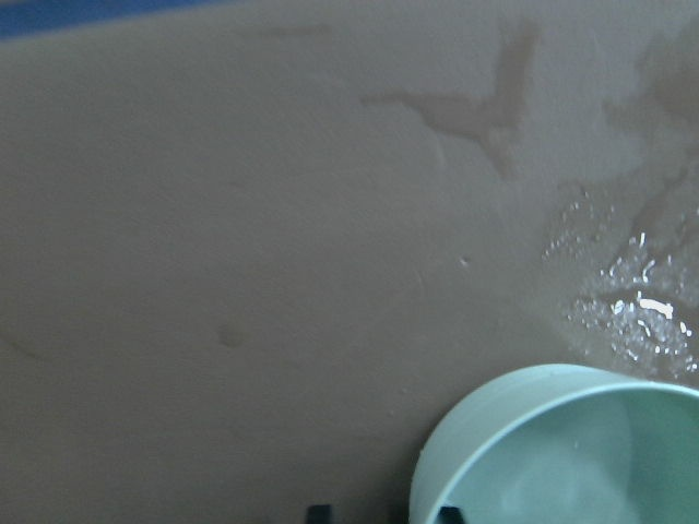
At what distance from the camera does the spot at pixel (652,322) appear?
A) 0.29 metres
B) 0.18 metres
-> B
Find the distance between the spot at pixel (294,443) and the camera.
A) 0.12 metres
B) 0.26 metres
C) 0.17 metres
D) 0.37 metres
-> C
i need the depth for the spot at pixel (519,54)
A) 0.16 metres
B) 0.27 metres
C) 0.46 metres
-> A
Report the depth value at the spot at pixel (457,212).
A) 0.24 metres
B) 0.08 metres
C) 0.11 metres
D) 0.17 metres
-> D
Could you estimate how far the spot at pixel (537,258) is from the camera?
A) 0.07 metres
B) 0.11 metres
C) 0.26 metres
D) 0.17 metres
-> D
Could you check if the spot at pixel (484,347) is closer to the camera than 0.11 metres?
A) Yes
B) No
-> B
